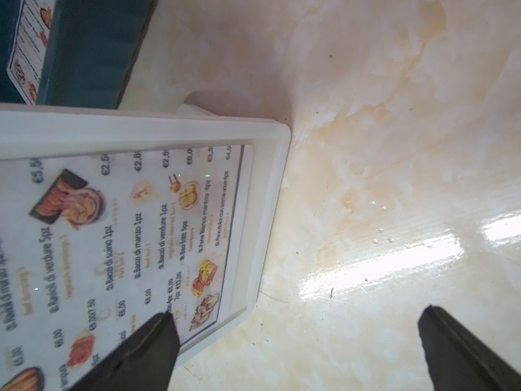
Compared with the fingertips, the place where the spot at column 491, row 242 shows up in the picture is higher.
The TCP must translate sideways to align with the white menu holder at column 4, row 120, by 9cm to the left.
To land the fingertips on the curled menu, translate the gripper 10cm to the left, 1cm up and 2cm forward.
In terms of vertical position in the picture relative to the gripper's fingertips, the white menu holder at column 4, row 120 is further up.
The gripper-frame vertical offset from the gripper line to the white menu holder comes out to 7cm up.
